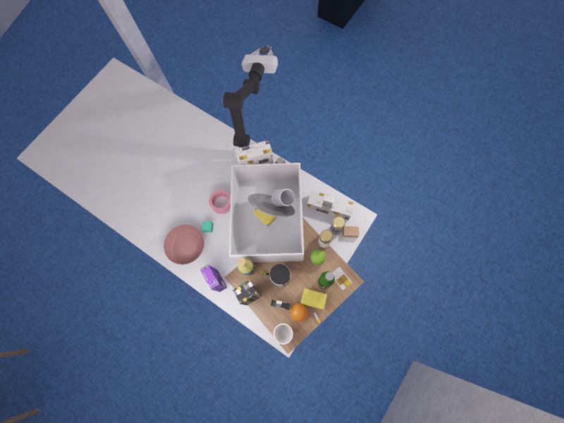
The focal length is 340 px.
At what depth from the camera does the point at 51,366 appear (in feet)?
7.24

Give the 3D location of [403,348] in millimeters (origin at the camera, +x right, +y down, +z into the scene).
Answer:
(781, 881, 2156)

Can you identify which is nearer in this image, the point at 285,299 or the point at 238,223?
the point at 285,299

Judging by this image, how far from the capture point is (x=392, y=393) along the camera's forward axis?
6.837ft

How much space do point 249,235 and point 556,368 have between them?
6.967 ft

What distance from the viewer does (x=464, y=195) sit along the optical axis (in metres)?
2.44

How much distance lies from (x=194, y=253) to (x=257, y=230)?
0.31 m

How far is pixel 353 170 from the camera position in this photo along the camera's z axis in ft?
8.31

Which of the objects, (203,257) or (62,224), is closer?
(203,257)

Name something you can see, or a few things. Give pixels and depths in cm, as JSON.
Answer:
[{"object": "box", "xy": [247, 292], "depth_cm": 127.9}, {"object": "can", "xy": [338, 225], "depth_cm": 140.4}, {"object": "bowl", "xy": [184, 244], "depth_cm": 153.8}]

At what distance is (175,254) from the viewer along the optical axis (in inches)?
59.52

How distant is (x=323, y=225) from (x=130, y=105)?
119.8cm

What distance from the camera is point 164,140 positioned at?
5.599ft

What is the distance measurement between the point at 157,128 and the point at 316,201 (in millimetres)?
910

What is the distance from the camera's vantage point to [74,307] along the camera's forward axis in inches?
91.08

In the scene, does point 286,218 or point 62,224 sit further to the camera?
point 62,224

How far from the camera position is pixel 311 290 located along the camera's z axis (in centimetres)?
143.1

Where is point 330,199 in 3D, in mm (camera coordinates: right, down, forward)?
(217, -56, 1510)
